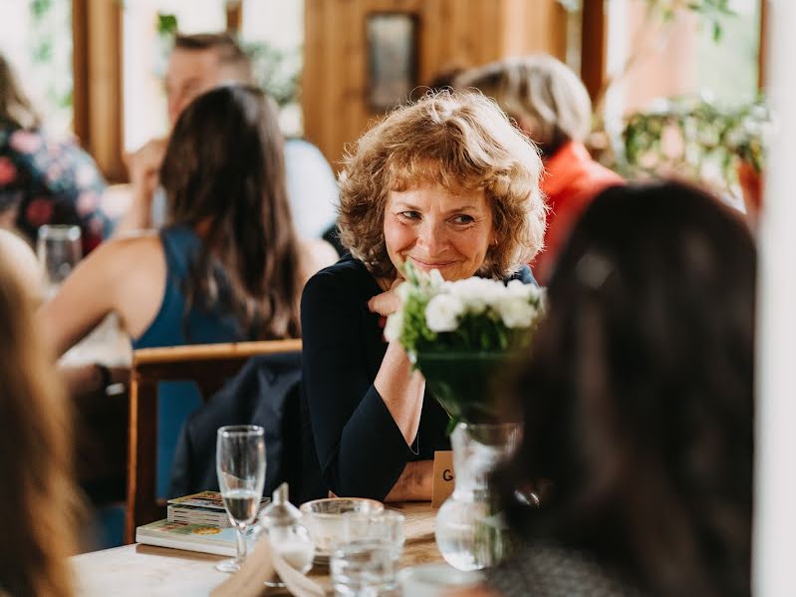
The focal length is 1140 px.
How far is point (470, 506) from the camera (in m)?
1.528
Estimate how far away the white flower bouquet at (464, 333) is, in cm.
148.8
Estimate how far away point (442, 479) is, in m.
1.793
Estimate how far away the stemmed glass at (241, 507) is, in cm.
159.6
